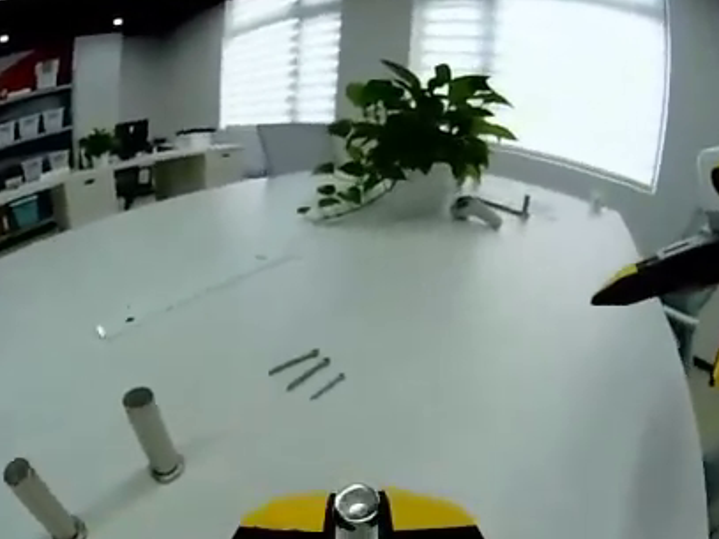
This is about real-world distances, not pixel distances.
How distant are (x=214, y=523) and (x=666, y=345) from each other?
1.839 feet

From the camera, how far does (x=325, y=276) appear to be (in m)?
0.489

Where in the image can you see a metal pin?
(357, 536)

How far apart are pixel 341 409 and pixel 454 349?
5.48 inches

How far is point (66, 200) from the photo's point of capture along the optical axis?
77.81 inches

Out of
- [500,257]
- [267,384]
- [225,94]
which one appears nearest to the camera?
[267,384]

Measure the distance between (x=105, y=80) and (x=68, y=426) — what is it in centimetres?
539.9

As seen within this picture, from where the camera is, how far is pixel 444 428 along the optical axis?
25.2 centimetres

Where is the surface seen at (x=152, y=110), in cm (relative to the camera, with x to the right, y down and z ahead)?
(-292.9, -243.3, 450.4)

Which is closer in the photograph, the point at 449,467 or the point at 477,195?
the point at 449,467

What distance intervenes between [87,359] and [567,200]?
1.745 meters

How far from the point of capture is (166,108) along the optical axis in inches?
176.04

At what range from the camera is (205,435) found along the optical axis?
227mm

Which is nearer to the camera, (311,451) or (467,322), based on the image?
(311,451)

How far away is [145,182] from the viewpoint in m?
3.374

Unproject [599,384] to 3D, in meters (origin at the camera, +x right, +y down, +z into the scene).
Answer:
(0.242, 0.105, 0.306)

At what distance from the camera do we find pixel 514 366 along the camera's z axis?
1.075ft

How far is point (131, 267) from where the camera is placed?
49.6cm
